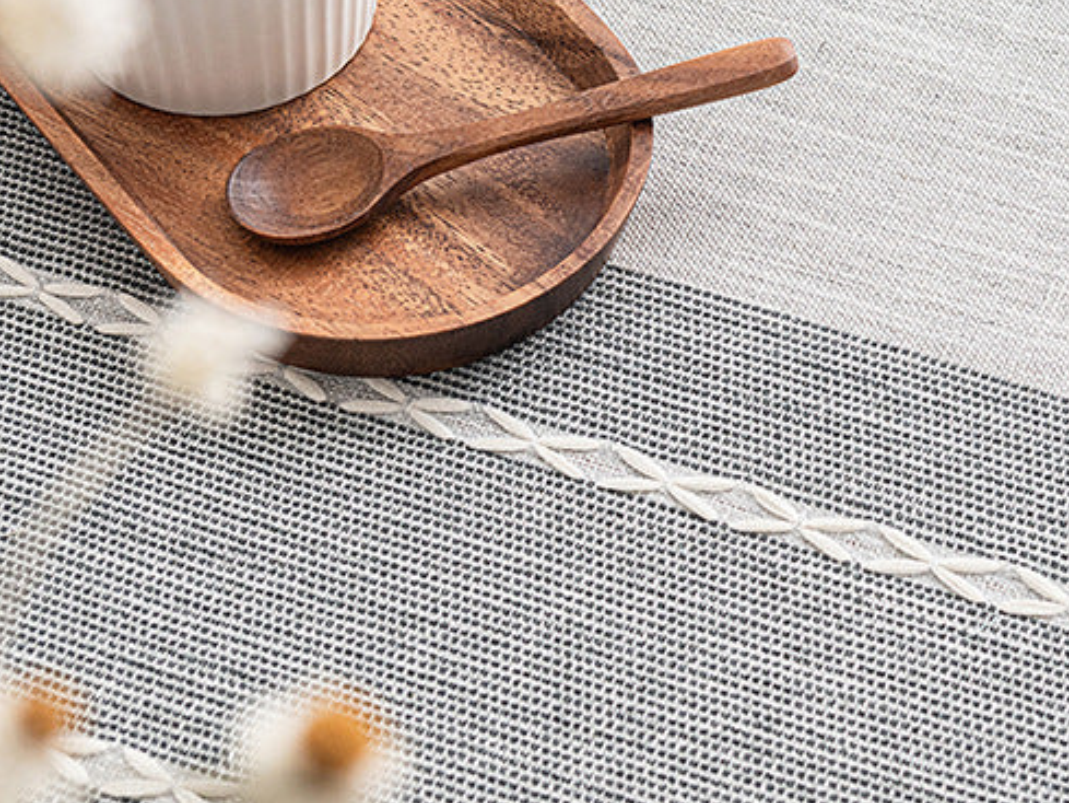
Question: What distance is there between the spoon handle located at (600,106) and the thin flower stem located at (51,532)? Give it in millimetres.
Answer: 146 millimetres

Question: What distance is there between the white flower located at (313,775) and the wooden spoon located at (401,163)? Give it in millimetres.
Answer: 238 millimetres

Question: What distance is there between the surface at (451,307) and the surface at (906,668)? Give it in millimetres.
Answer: 124 millimetres

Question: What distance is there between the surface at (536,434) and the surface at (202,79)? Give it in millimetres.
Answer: 108 millimetres

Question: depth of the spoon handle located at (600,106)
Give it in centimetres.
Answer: 70.4 centimetres

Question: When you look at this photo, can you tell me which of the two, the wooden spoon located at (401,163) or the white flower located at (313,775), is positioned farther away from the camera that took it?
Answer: the wooden spoon

